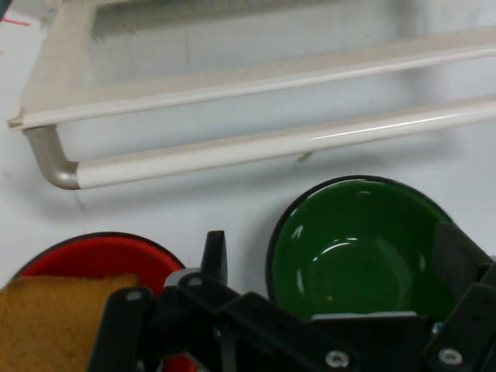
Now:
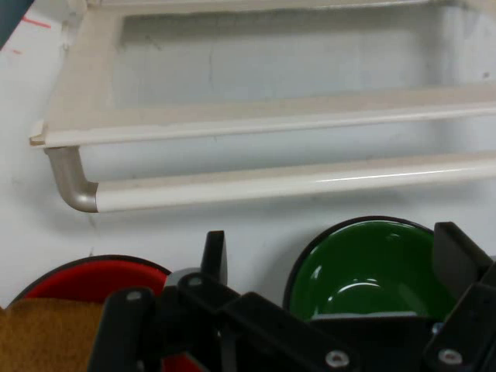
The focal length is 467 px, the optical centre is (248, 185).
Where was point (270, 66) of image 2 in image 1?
[246, 44]
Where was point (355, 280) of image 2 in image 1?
[337, 241]
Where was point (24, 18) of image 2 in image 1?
[4, 19]
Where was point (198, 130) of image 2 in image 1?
[166, 100]
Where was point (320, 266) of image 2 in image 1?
[302, 226]
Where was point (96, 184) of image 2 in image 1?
[77, 162]
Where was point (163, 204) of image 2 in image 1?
[141, 177]
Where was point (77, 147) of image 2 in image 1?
[54, 126]
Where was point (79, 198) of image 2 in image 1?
[60, 175]
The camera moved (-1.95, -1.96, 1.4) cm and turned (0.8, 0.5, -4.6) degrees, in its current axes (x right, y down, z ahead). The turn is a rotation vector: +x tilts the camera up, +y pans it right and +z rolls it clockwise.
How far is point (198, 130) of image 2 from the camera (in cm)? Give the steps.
In image 1: (166, 100)
Lens distortion: small
Without the rotation = (166, 100) rotated by (-0.8, -0.5, 4.6) degrees = (169, 100)
Parallax in y = 100 − 130 = -30 px
Pixels from centre = 100 − 185 = -85 px
Depth = (focal length × move down − pixels from centre × move ahead) ÷ parallax = (467 × (-1.96) − (-85) × 1.4) ÷ (-30) = (-915.32 − (-119)) ÷ (-30) = -796.32 ÷ (-30) = 26.5 cm
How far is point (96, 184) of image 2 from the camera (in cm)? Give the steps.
In image 1: (77, 162)
Lens distortion: small
Without the rotation = (77, 162) rotated by (-0.8, -0.5, 4.6) degrees = (75, 155)
Parallax in y = 155 − 184 = -29 px
Pixels from centre = 155 − 185 = -30 px
Depth = (focal length × move down − pixels from centre × move ahead) ÷ parallax = (467 × (-1.96) − (-30) × 1.4) ÷ (-29) = (-915.32 − (-42)) ÷ (-29) = -873.32 ÷ (-29) = 30.1 cm
